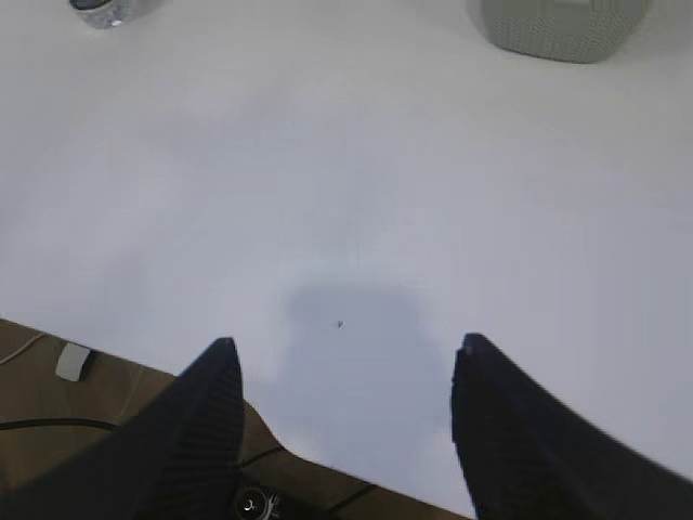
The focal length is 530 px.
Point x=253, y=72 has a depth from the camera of 53 centimetres.
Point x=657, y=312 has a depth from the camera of 38 centimetres.
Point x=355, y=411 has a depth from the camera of 38 centimetres.
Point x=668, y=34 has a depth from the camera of 49 centimetres.
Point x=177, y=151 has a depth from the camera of 50 centimetres.
